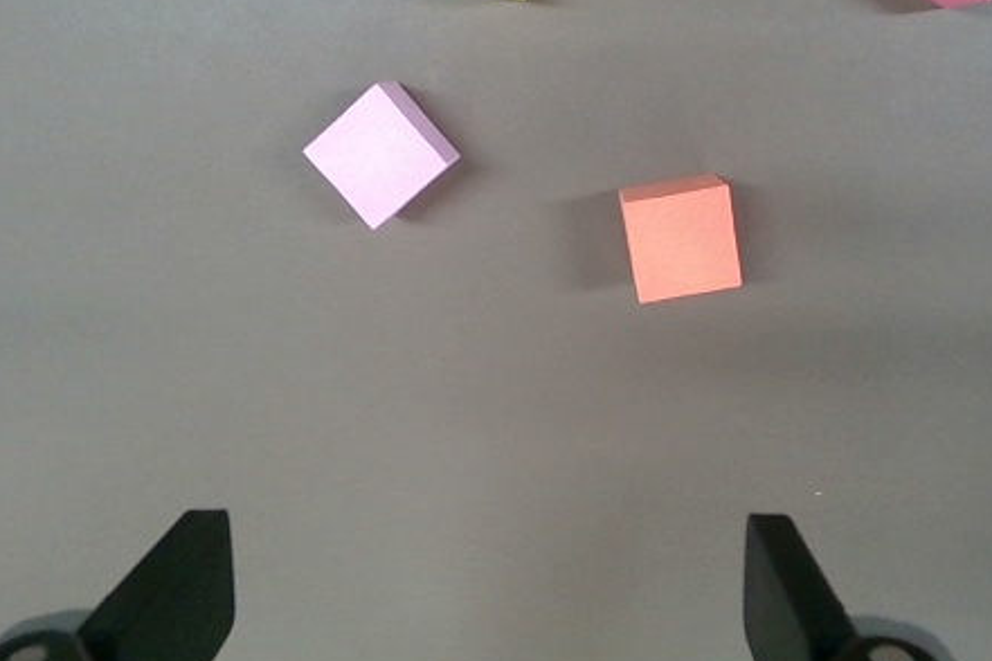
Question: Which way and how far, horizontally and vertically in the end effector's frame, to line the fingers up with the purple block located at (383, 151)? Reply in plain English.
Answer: It's 0.082 meters left and 0.080 meters up.

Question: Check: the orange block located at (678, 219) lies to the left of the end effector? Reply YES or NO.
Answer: NO.

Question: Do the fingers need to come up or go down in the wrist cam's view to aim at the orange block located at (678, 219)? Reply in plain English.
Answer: It's up.

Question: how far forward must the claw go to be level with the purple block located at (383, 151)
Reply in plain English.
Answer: Roughly 0.347 meters.

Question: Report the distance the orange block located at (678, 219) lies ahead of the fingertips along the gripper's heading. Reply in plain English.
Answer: 0.340 meters along the approach axis.

